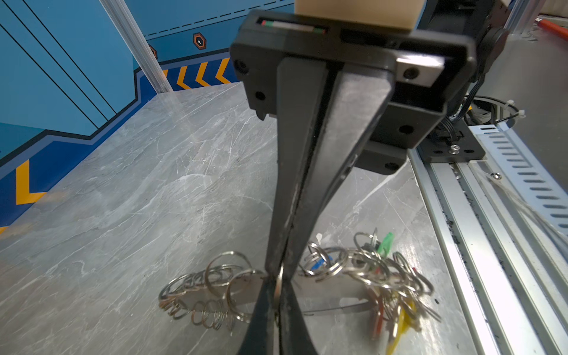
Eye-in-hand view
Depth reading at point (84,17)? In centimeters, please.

53.3 centimeters

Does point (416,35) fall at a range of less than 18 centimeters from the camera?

yes

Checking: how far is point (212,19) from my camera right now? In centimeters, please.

57.4 centimeters

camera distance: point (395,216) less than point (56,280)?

yes

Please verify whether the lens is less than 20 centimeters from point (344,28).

yes

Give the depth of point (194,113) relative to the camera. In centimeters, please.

52.8 centimeters

